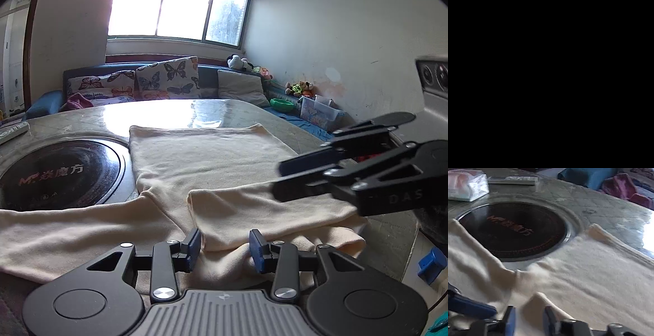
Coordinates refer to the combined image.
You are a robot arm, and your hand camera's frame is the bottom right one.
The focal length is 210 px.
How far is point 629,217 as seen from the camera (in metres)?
0.494

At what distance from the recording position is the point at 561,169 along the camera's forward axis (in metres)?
3.439

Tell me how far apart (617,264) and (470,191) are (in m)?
0.367

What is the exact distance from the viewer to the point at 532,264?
29.2 centimetres

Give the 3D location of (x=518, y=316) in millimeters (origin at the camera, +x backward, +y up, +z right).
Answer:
(-221, -70, -35)

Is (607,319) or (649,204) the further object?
(649,204)

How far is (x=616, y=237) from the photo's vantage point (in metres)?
0.405

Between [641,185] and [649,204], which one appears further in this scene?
[641,185]

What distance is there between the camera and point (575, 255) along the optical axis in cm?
33.2

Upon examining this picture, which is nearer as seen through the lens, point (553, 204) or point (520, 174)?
point (553, 204)

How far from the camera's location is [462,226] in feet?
1.225

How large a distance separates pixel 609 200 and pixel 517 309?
0.449 m

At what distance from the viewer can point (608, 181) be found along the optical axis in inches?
59.26

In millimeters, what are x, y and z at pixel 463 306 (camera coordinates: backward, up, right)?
(-188, -53, -84)

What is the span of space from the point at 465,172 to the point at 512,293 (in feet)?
1.242

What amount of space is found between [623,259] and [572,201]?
10.00 inches

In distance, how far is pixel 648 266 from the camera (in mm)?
329
